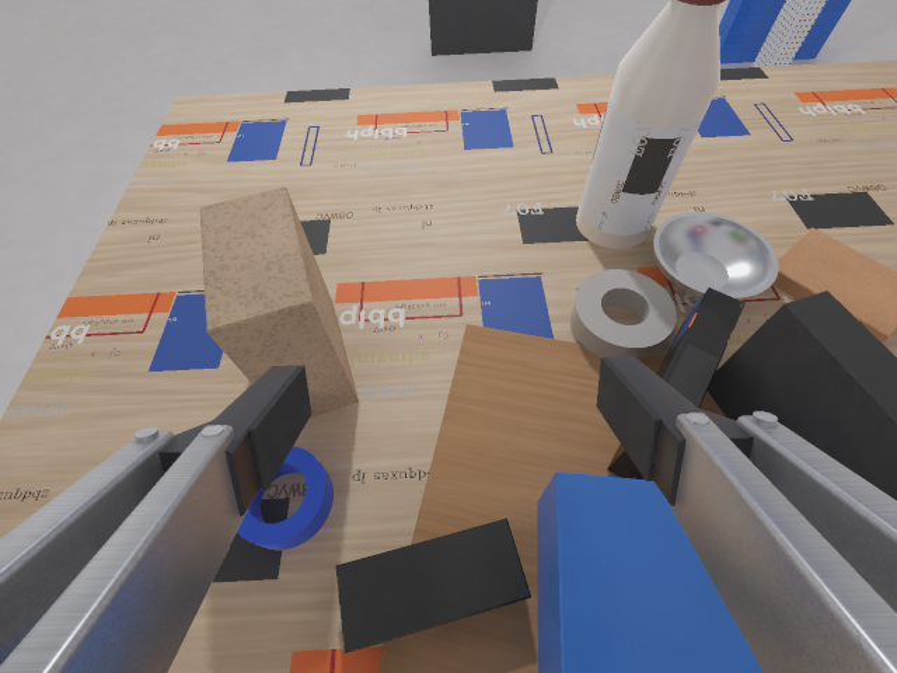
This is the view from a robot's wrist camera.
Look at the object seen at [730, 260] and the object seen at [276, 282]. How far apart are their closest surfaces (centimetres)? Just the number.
23.1

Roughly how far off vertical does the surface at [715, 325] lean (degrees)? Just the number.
90

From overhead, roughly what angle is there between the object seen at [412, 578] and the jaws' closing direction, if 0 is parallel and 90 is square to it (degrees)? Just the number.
13

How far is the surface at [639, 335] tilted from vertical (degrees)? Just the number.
90

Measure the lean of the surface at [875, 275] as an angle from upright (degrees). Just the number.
90

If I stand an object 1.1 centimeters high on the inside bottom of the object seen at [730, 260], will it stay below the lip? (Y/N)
Y.

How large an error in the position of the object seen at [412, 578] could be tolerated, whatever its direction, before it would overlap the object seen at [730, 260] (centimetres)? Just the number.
20.2

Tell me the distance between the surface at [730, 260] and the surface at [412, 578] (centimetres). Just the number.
32.0

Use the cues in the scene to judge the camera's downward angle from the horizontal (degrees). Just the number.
57

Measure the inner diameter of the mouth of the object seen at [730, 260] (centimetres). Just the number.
7.8

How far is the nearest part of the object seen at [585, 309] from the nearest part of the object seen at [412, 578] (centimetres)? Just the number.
12.9

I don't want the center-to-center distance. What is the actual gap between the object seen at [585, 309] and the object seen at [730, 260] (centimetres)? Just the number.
1.2

